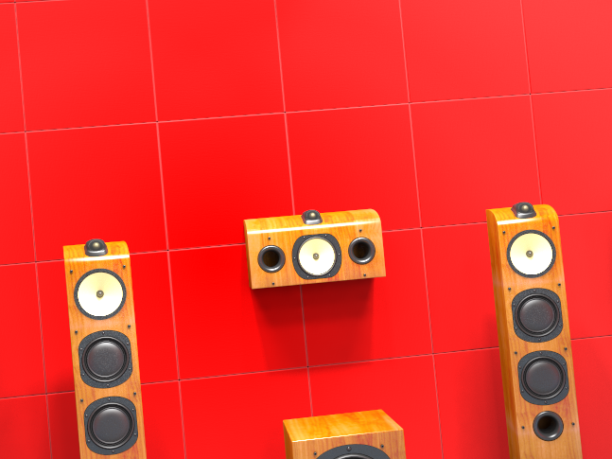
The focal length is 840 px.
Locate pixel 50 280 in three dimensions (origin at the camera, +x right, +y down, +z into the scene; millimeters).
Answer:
(-971, 194, 3173)

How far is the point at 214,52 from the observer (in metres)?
3.27

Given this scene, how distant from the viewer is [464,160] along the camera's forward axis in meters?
3.37

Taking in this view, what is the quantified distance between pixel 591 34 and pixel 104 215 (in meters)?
2.09

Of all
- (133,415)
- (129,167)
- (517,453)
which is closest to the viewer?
(133,415)

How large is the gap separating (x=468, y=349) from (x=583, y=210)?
732 mm

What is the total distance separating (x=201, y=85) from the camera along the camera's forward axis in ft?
10.7

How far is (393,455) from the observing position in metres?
2.67

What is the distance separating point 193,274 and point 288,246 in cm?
43

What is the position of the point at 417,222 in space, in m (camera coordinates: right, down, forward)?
(0.44, -0.03, 3.33)

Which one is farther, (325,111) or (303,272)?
(325,111)

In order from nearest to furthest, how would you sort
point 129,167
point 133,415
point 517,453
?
1. point 133,415
2. point 517,453
3. point 129,167

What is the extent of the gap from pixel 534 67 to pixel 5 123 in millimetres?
2100

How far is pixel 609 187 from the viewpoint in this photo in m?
3.43

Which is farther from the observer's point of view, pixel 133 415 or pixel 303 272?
pixel 303 272

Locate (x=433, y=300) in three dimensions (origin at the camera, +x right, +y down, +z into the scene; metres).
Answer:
(0.50, 0.28, 3.33)

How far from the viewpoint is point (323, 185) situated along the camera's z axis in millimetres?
3300

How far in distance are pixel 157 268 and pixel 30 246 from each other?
48cm

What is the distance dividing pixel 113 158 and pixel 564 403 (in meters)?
1.86

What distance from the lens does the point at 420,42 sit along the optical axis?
3.36 m

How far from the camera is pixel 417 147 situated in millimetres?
3346

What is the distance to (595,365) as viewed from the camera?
3394mm

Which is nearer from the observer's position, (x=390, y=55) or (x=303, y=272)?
(x=303, y=272)
